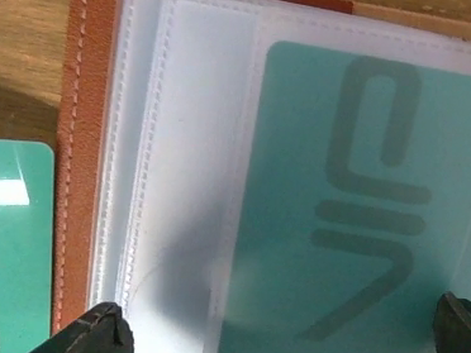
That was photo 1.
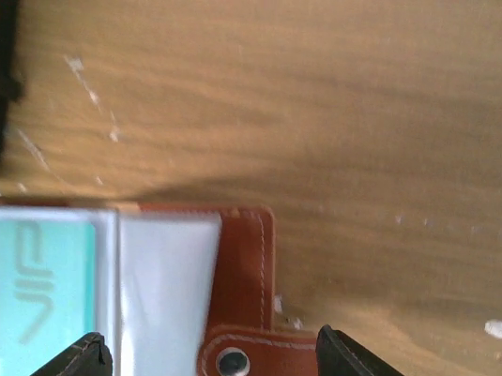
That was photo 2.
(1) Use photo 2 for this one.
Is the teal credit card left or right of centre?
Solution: left
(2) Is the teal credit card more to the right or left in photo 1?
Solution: right
